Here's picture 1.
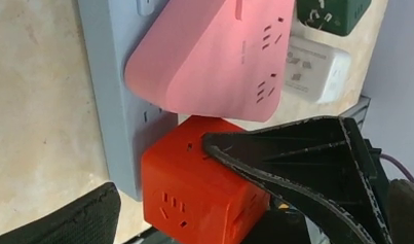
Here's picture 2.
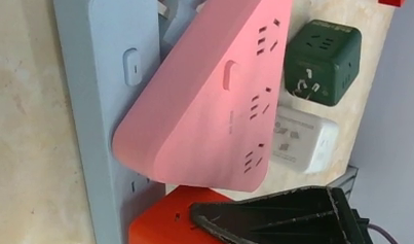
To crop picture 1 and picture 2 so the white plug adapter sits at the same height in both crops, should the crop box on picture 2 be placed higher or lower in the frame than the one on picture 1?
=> lower
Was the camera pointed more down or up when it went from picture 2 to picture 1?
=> down
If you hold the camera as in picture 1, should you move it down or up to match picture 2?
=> up
